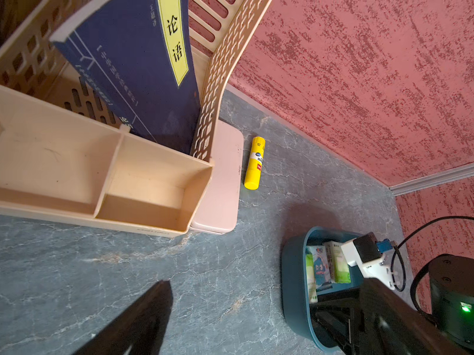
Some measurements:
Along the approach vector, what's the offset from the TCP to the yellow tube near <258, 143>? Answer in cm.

29.7 cm

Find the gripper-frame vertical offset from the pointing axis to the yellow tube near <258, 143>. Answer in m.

0.030 m down

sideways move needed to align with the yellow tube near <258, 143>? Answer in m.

0.016 m to the left

